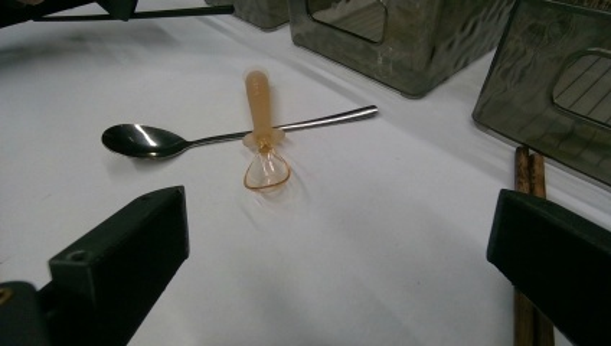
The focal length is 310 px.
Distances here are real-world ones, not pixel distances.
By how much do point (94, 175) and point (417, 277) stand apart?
0.21 meters

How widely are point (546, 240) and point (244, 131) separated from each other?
7.32 inches

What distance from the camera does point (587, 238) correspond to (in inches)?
2.46

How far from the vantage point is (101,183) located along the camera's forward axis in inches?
7.96

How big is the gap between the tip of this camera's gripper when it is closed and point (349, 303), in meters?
0.06

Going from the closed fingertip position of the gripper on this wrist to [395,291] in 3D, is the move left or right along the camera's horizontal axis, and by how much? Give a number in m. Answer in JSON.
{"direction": "right", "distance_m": 0.031}

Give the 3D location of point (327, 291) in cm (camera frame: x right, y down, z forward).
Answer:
(1.0, 5.3, 14.1)

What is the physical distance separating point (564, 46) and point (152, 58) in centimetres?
33.3

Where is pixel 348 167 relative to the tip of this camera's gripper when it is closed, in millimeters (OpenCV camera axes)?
(17, -10, 77)

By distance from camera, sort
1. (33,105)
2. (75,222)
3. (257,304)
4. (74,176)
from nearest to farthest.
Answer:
1. (257,304)
2. (75,222)
3. (74,176)
4. (33,105)

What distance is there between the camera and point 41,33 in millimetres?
395

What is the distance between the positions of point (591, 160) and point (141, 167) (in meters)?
0.26

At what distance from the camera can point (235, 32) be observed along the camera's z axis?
340 mm

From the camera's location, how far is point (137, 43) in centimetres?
34.6

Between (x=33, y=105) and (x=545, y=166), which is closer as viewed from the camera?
(x=545, y=166)

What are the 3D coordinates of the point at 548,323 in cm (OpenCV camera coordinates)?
(9.5, 5.9, 12.1)

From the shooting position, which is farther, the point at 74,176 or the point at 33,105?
the point at 33,105

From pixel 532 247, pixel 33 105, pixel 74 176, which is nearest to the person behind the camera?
pixel 532 247

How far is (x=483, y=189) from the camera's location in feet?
0.56

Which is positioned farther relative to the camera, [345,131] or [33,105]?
[33,105]

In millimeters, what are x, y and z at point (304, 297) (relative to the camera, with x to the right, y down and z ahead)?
(0, 56, 140)

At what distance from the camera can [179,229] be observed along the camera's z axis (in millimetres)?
83

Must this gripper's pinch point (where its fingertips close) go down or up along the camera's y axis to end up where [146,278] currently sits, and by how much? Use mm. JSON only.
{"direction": "down", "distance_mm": 17}

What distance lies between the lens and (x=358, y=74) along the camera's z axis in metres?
0.26

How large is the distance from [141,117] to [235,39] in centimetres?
13.8

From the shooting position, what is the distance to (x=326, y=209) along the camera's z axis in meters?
0.17

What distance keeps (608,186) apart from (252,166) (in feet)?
0.64
